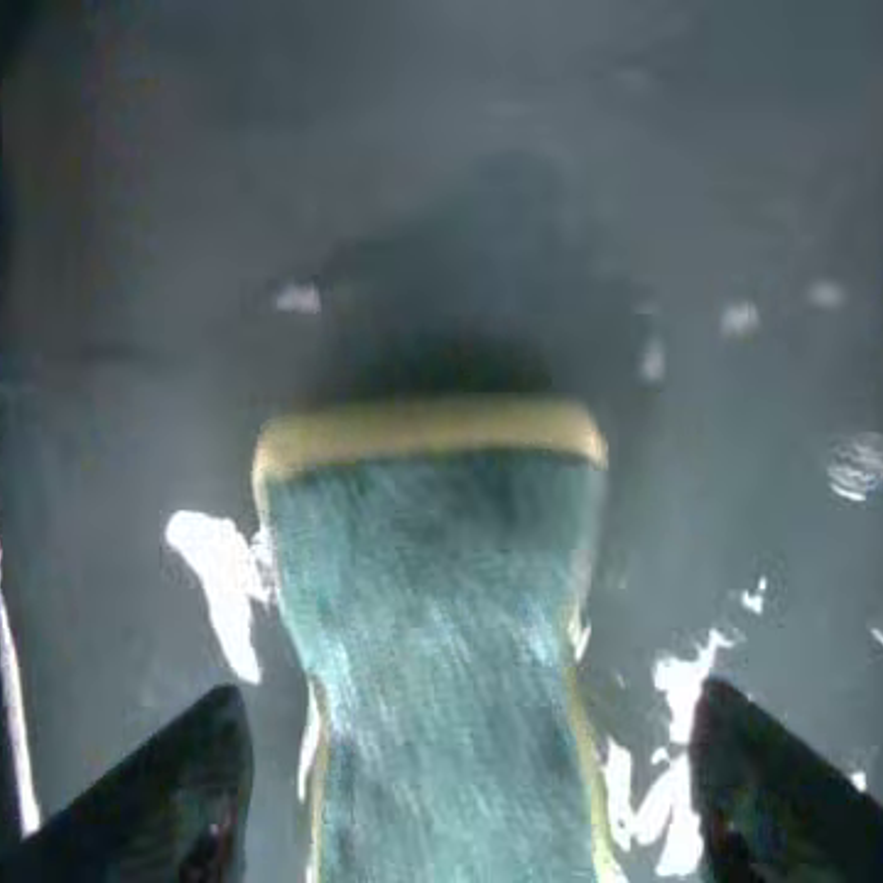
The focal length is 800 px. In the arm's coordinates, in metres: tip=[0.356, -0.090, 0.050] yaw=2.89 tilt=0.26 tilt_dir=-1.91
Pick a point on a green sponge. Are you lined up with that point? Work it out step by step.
Green sponge: at (437, 638)
Where the gripper would land: (467, 644)
Offset right in the picture ≈ -0.004 m
Offset up in the picture ≈ 0.001 m
Picture right, in the arm's axes = (cos(yaw), sin(yaw)) = (cos(2.89), sin(2.89)) = (-0.969, 0.249)
Picture up, in the arm's axes = (-sin(yaw), cos(yaw)) = (-0.249, -0.969)
Move = offset right × picture right + offset up × picture up = -0.004 × (-0.969, 0.249) + 0.001 × (-0.249, -0.969) = (0.004, -0.002) m
New position = tip + move = (0.356, -0.090) + (0.004, -0.002) = (0.360, -0.092) m
Length of the move = √(0.004² + (-0.002)²) = 0.004 m
Lined up (within 0.02 m)? 0.004 < 0.02, so yes
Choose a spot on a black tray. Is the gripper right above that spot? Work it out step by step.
Black tray: at (428, 197)
Where the gripper would land: (467, 644)
Offset right in the picture ≈ -0.006 m
Offset up in the picture ≈ 0.065 m
Picture right, in the arm's axes = (cos(yaw), sin(yaw)) = (cos(2.89), sin(2.89)) = (-0.969, 0.249)
Picture up, in the arm's axes = (-sin(yaw), cos(yaw)) = (-0.249, -0.969)
Move = offset right × picture right + offset up × picture up = -0.006 × (-0.969, 0.249) + 0.065 × (-0.249, -0.969) = (-0.010, -0.064) m
New position = tip + move = (0.356, -0.090) + (-0.010, -0.064) = (0.346, -0.154) m
Length of the move = √((-0.010)² + (-0.064)²) = 0.065 m
Lined up (within 0.02 m)? 0.065 ≥ 0.02, so no
